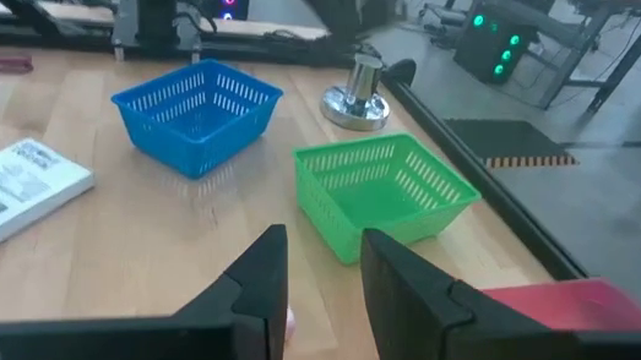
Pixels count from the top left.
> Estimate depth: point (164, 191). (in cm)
37.2 centimetres
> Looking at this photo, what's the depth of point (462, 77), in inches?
136.6 inches
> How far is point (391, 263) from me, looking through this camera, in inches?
3.3 inches
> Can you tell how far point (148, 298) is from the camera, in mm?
283 millimetres
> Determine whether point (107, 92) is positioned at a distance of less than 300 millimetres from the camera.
No
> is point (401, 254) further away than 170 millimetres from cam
No
